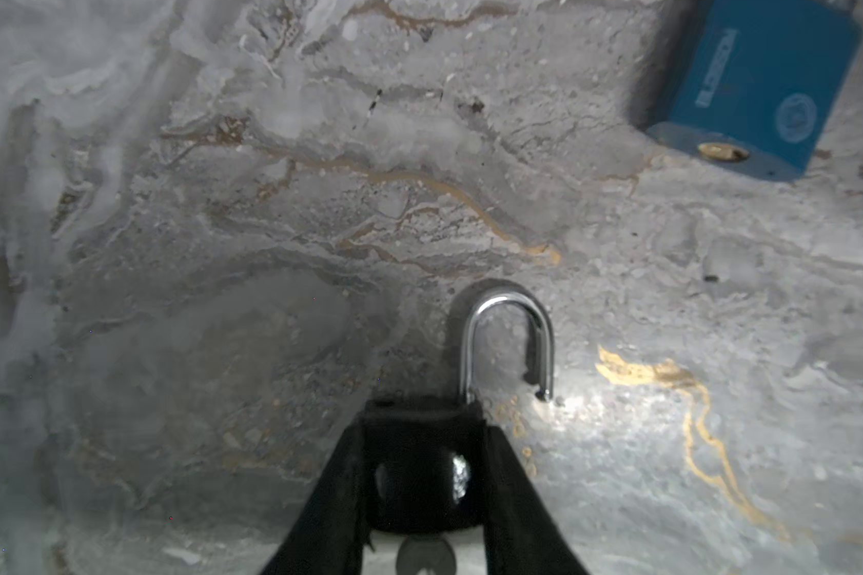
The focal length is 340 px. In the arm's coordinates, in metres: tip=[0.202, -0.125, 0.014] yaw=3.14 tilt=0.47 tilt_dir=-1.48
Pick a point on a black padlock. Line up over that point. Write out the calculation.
Black padlock: at (417, 469)
Spot straight below the gripper: (423, 455)
Error right in the image ≈ -0.001 m
Error up in the image ≈ 0.004 m
Image right, in the arm's axes = (cos(yaw), sin(yaw)) = (cos(3.14), sin(3.14)) = (-1.000, 0.002)
Image up, in the arm's axes = (-sin(yaw), cos(yaw)) = (-0.002, -1.000)
Move = error right × image right + error up × image up = -0.001 × (-1.000, 0.002) + 0.004 × (-0.002, -1.000) = (0.001, -0.004) m
Goal = tip + move = (0.202, -0.125) + (0.001, -0.004) = (0.203, -0.129) m
Distance to move = √(0.001² + (-0.004)²) = 0.004 m
Already lined up (within 0.02 m)? 0.004 < 0.02, so yes
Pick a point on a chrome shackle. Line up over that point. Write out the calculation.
Chrome shackle: at (468, 350)
Spot straight below the gripper: (423, 455)
Error right in the image ≈ 0.013 m
Error up in the image ≈ 0.025 m
Image right, in the arm's axes = (cos(yaw), sin(yaw)) = (cos(3.14), sin(3.14)) = (-1.000, 0.002)
Image up, in the arm's axes = (-sin(yaw), cos(yaw)) = (-0.002, -1.000)
Move = error right × image right + error up × image up = 0.013 × (-1.000, 0.002) + 0.025 × (-0.002, -1.000) = (-0.013, -0.025) m
Goal = tip + move = (0.202, -0.125) + (-0.013, -0.025) = (0.189, -0.150) m
Distance to move = √((-0.013)² + (-0.025)²) = 0.028 m
Already lined up (within 0.02 m)? 0.028 ≥ 0.02, so no
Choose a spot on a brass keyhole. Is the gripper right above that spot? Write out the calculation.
Brass keyhole: at (721, 152)
Spot straight below the gripper: (423, 455)
Error right in the image ≈ 0.077 m
Error up in the image ≈ 0.075 m
Image right, in the arm's axes = (cos(yaw), sin(yaw)) = (cos(3.14), sin(3.14)) = (-1.000, 0.002)
Image up, in the arm's axes = (-sin(yaw), cos(yaw)) = (-0.002, -1.000)
Move = error right × image right + error up × image up = 0.077 × (-1.000, 0.002) + 0.075 × (-0.002, -1.000) = (-0.077, -0.075) m
Goal = tip + move = (0.202, -0.125) + (-0.077, -0.075) = (0.125, -0.200) m
Distance to move = √((-0.077)² + (-0.075)²) = 0.107 m
Lined up (within 0.02 m)? 0.107 ≥ 0.02, so no
